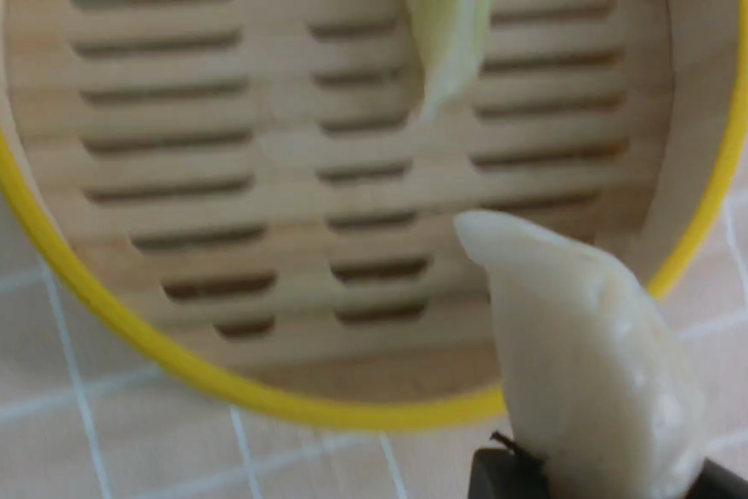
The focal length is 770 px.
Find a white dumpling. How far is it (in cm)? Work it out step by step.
Pixel: (603, 394)
Opposite edges: (508, 410), (664, 323)
Apparent size = √((664 - 508)² + (410 - 323)²) = 179 px
True size ≈ 2.4 cm
Distance from the camera = focal length · true size / apparent size = 770 · 2.4 / 179 = 10.3 cm
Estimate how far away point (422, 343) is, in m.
0.243
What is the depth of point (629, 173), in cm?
24.6
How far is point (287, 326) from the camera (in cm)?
24.0
